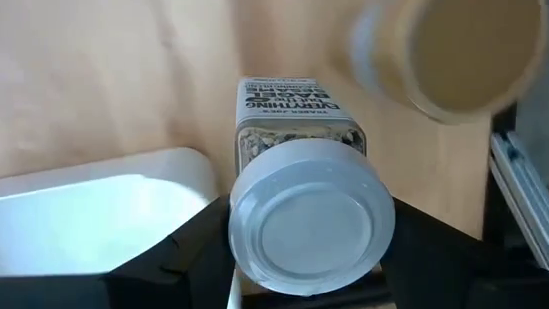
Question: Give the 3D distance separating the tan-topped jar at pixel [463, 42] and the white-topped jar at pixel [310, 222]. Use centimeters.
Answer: Best guess: 8.9 cm.

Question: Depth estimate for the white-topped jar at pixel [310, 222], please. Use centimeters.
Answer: I'd estimate 8.1 cm.

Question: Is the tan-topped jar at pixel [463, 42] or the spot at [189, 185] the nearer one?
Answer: The tan-topped jar at pixel [463, 42] is closer to the camera.

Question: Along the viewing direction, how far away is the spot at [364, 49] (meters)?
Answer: Roughly 0.148 m.

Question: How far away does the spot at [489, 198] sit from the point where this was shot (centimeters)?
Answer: Roughly 26.8 cm from the viewpoint.

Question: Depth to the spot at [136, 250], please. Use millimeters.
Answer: Approximately 252 mm.

